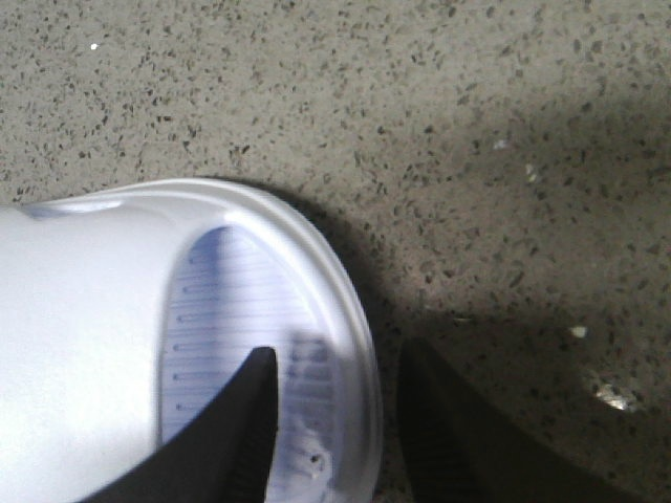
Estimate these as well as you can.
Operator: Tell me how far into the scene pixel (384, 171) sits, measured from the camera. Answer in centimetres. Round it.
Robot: 15 centimetres
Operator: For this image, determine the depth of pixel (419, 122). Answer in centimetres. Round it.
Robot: 15 centimetres
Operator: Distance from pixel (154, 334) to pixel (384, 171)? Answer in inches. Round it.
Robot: 3 inches
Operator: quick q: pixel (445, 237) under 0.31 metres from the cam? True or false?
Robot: true
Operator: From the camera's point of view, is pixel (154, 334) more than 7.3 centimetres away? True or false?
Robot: true
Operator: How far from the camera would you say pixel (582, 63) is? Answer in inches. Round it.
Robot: 5 inches
